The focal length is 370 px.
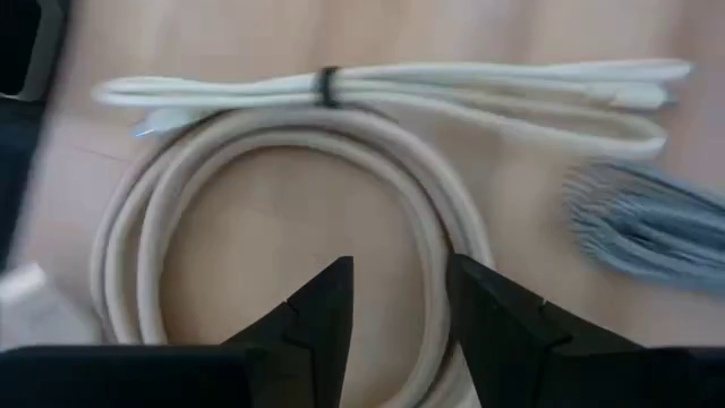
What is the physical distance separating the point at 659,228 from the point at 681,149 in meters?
0.027

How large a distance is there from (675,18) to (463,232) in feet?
0.304

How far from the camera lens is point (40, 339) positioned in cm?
14.2

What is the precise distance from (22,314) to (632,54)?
0.238 metres

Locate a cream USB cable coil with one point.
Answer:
(273, 170)

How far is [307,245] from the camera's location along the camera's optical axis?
131 millimetres

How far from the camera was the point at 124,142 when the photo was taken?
14.7 centimetres

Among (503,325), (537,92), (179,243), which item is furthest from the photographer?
(179,243)

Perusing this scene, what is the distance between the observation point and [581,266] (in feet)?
0.374

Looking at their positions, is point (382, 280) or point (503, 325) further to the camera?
point (382, 280)

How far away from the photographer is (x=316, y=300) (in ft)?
0.243

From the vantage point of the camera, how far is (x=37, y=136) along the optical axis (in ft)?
0.507

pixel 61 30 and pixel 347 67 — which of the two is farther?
pixel 61 30

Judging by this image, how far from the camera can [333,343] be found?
0.073 metres

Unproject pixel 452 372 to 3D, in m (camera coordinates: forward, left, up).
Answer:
(0.119, -0.029, -0.054)

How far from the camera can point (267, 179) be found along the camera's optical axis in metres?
0.135

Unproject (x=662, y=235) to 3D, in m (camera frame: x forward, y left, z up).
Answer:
(0.104, -0.086, -0.008)
